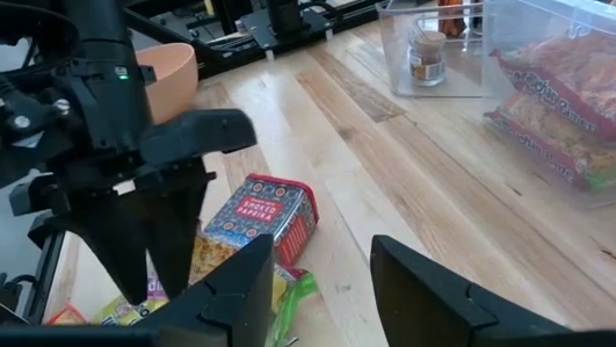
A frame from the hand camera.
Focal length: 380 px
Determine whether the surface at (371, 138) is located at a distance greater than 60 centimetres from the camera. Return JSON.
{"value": false}
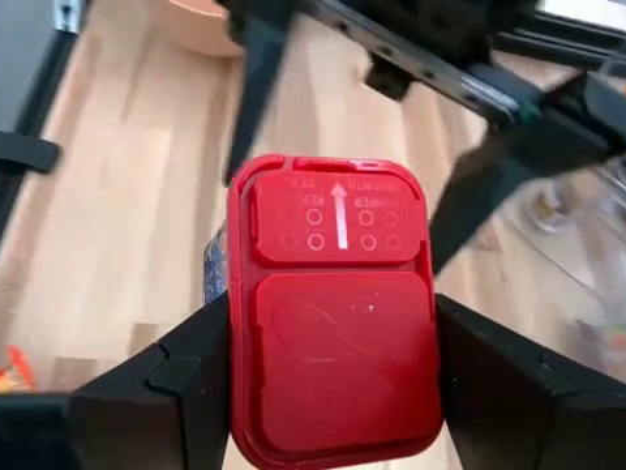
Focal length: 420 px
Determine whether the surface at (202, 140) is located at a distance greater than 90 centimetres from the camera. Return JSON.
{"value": false}
